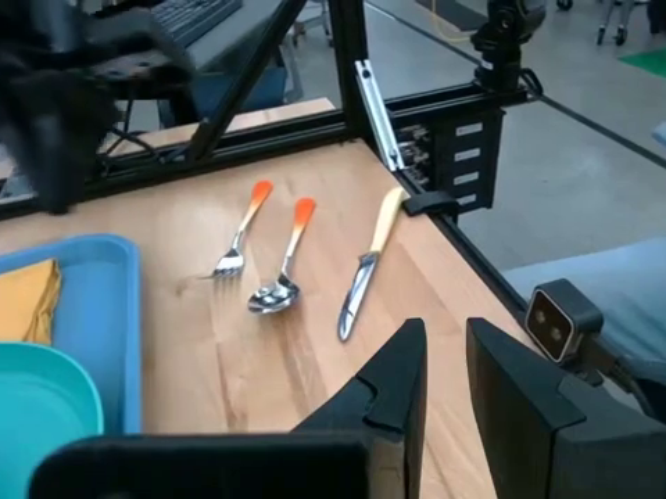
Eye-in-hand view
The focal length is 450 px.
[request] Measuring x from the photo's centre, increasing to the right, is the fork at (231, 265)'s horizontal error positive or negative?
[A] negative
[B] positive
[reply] [A] negative
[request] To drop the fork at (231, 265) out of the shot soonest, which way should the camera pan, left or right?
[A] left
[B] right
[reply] [B] right
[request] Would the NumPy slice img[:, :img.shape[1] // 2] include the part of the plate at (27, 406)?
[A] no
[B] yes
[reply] [B] yes
